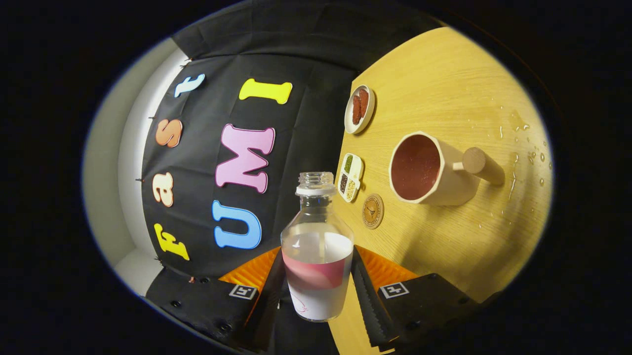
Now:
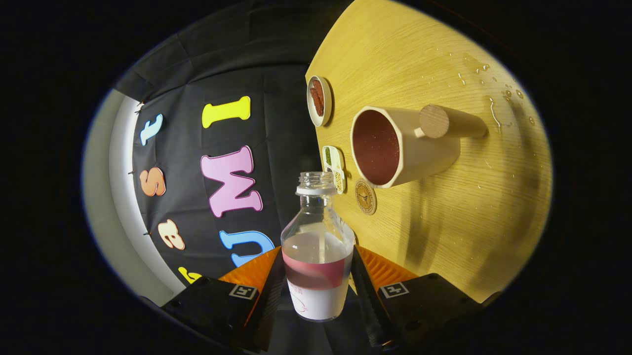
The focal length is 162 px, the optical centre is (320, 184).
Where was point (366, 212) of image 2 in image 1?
[368, 225]
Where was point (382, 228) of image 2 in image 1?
[379, 244]
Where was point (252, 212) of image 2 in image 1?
[254, 192]
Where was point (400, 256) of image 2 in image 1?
hidden
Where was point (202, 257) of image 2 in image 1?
[184, 220]
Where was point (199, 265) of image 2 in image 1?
[177, 227]
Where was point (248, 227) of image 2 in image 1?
[244, 205]
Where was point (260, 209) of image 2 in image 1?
[263, 191]
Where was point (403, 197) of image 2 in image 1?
[410, 220]
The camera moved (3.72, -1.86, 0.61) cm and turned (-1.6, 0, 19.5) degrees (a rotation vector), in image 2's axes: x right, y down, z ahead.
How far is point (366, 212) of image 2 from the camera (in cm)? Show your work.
In image 1: (368, 225)
Lens distortion: too large to triangulate
Depth by eye ~ 40.8 cm
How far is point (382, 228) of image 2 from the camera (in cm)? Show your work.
In image 1: (379, 244)
Lens distortion: too large to triangulate
Depth by eye ~ 35.2 cm
